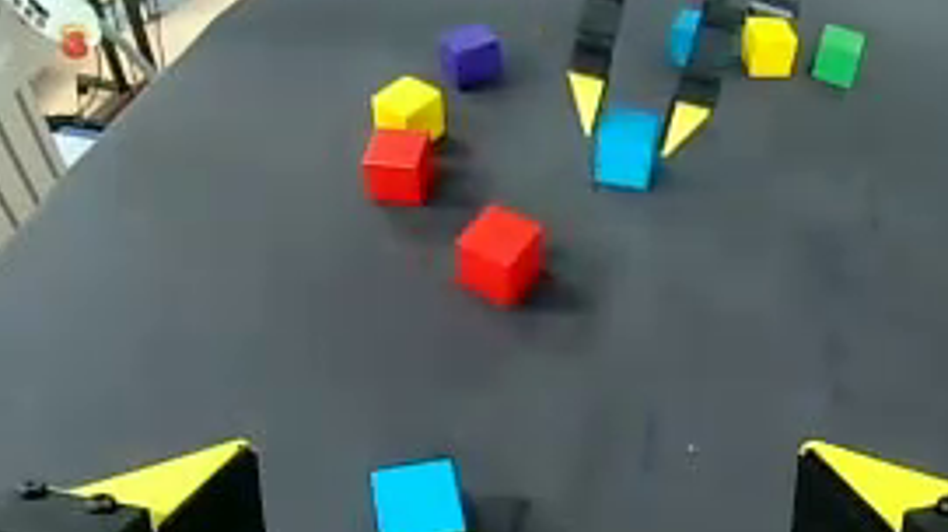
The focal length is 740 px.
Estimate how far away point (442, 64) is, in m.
0.498
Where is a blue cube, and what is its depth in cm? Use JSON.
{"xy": [418, 498], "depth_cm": 24.4}
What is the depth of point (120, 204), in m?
0.390
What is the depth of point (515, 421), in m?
0.303
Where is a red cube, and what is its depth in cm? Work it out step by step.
Location: (505, 246)
Edges: (480, 295), (520, 214)
Apparent size = √((520 − 480)² + (295 − 214)²) = 90 px
True size ≈ 4.3 cm
Distance from the camera = focal length × true size ÷ apparent size = 740 × 4.3 ÷ 90 = 35.4 cm
